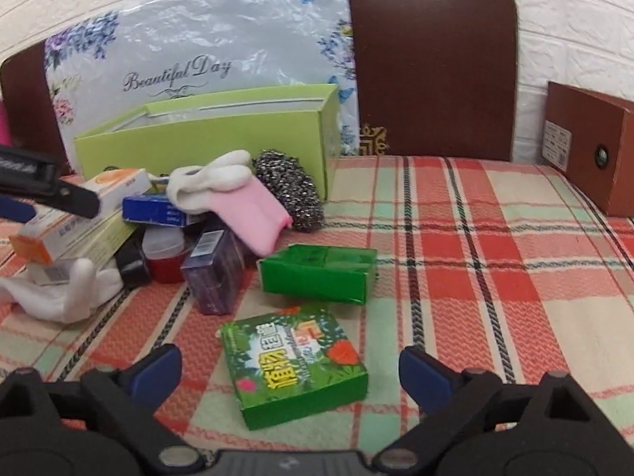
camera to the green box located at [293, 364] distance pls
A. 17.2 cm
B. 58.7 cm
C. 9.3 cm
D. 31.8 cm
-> A
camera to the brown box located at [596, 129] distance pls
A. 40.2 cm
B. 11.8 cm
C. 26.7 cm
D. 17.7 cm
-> C
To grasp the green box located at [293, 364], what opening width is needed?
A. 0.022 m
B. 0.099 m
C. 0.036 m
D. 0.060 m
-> D
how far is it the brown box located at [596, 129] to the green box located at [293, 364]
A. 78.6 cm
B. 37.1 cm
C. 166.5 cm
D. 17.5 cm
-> B
